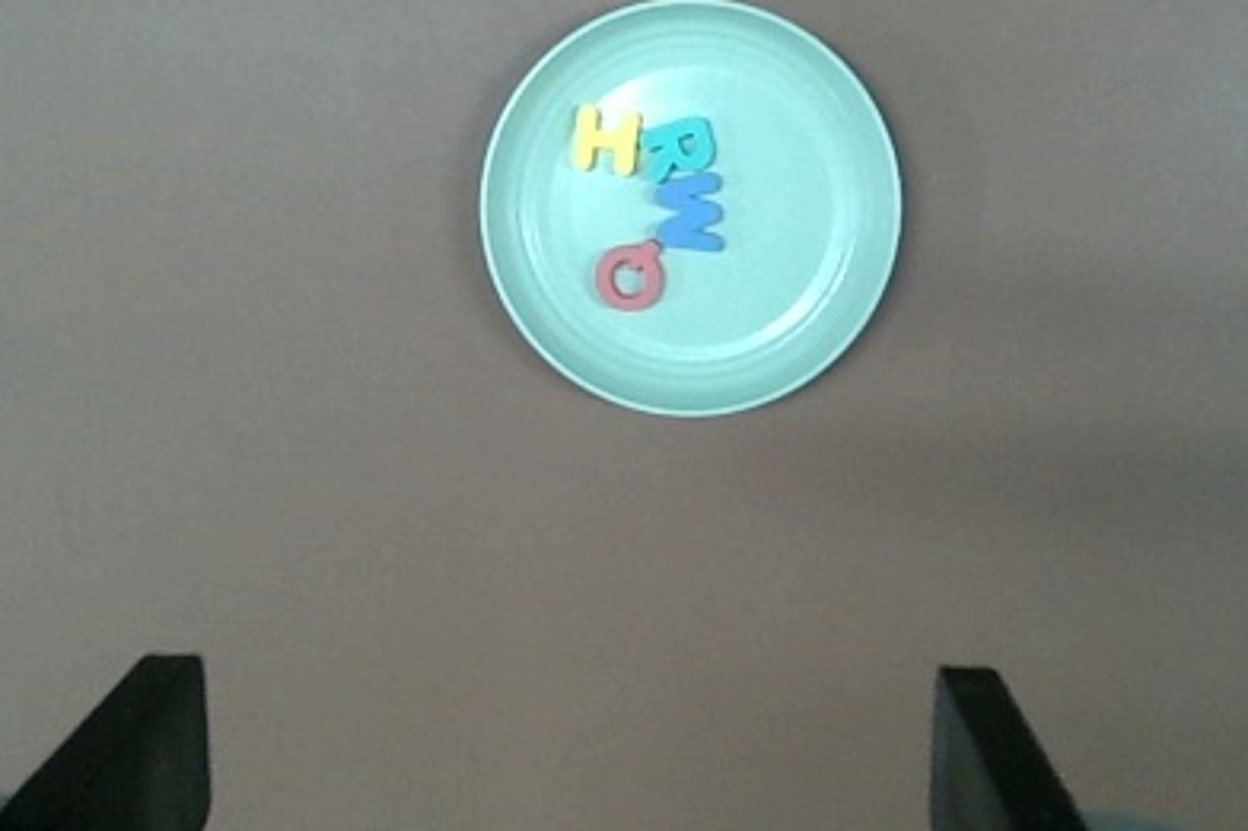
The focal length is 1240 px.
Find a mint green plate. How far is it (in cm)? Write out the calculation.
Location: (737, 313)
Edges: (482, 206), (899, 206)
Apparent size = 899 - 482 = 417 px
Actual size ≈ 19.9 cm
Distance = focal length * actual size / apparent size = 1240 * 19.9 / 417 = 59.2 cm
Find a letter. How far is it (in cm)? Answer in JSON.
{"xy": [628, 262], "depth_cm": 61.1}
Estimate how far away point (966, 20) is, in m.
0.595
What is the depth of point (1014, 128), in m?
0.599
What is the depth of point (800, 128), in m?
0.598
